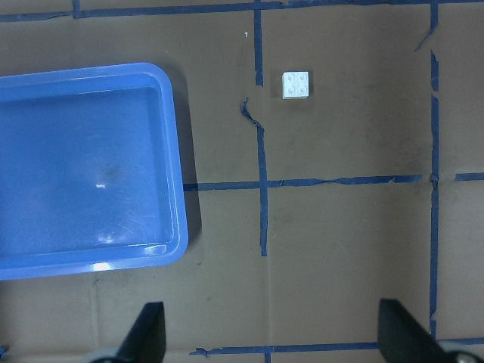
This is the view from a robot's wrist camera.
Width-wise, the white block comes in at 3.2 cm.
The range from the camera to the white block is 45.5 cm.
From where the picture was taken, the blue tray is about 48.7 cm away.
